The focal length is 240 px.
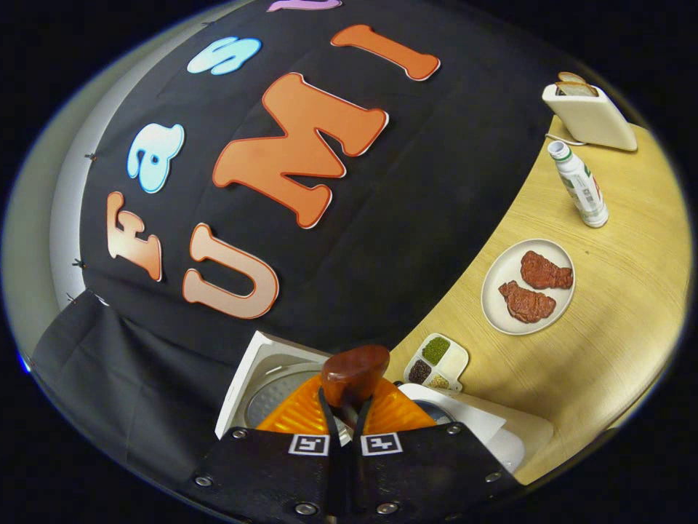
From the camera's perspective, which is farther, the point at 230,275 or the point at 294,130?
the point at 230,275

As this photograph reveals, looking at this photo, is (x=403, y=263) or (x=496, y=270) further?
(x=403, y=263)

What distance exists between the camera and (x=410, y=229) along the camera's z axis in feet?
1.85

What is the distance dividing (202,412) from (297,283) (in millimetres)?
693

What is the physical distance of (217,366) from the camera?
0.81 meters

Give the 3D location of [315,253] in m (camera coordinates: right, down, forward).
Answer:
(-0.089, -0.025, 0.608)

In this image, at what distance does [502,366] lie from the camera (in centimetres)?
31.7

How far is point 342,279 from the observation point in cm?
64.8

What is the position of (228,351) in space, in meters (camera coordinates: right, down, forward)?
(-0.502, 0.421, 0.812)

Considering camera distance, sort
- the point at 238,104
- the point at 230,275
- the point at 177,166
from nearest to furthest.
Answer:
the point at 238,104
the point at 177,166
the point at 230,275

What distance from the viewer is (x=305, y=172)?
0.49m

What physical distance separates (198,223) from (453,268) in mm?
752

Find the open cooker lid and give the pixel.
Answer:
(261,378)

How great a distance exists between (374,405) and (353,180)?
0.50 m

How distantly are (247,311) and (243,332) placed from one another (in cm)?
14.4

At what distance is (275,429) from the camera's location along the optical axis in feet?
0.23

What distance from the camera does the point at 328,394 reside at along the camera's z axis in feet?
0.32

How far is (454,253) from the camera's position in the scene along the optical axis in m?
0.59

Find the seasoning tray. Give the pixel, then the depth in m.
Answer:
[435,360], 0.471 m
